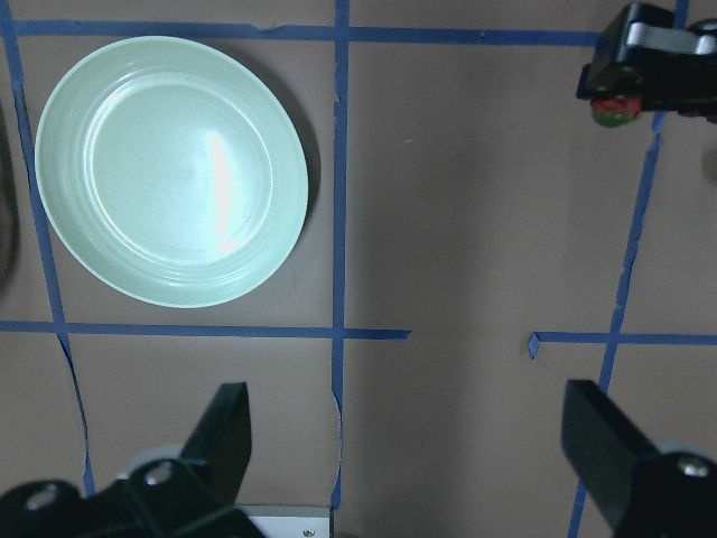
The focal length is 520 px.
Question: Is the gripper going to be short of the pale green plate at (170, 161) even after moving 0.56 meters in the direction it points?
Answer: nope

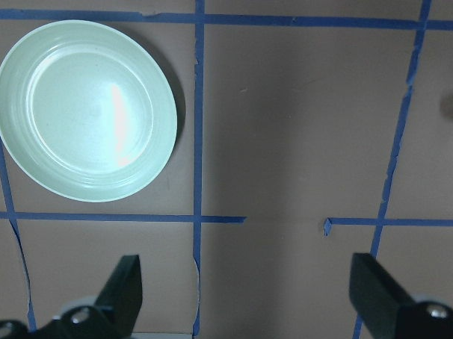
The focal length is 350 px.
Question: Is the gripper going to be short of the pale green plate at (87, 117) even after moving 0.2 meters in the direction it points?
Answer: yep

